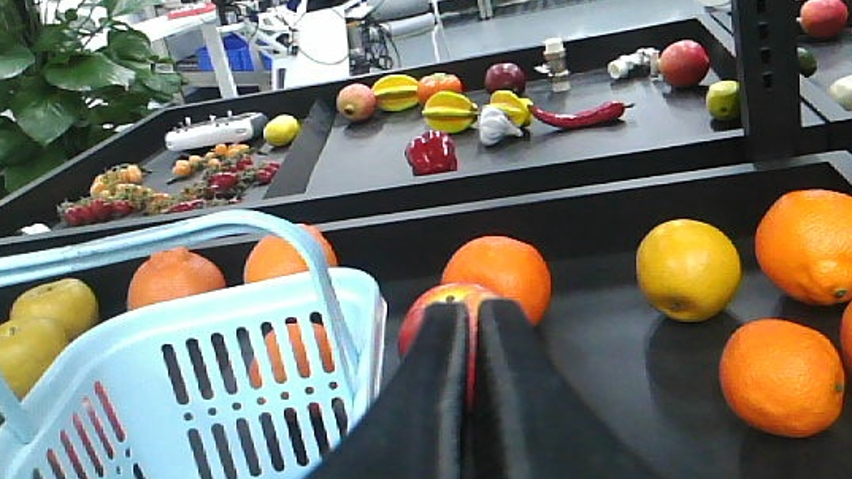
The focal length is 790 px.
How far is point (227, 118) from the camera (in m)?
1.595
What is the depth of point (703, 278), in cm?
63.3
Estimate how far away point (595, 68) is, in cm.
158.4
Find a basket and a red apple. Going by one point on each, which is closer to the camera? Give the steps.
Basket: pixel (146, 448), depth ≈ 52.0 cm
Red apple: pixel (683, 59), depth ≈ 130.3 cm
Depths: 52.0 < 130.3
Closer: basket
